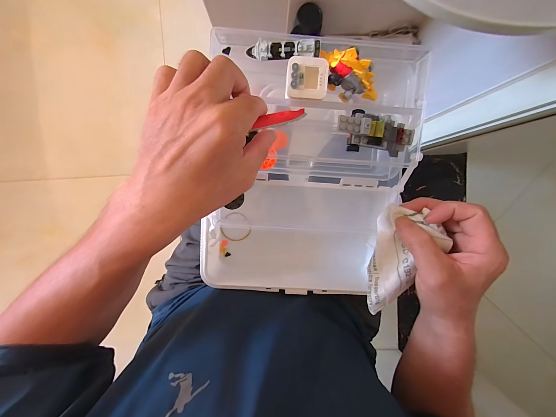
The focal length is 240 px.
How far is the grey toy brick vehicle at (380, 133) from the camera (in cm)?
25.9
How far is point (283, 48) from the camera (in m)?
0.237
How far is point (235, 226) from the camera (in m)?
0.392
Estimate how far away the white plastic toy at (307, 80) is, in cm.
24.4
